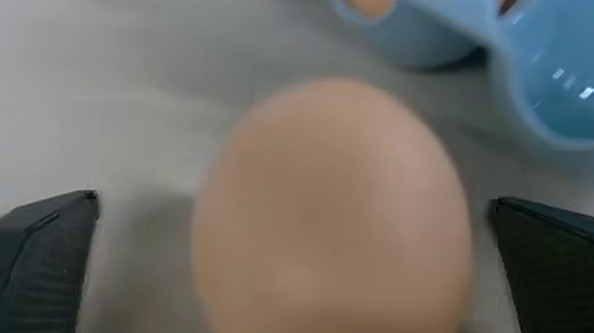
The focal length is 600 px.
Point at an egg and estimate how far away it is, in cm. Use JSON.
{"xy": [334, 231], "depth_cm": 7.7}
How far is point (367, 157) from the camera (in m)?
0.082
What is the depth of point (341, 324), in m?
0.075
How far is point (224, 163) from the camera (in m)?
0.091
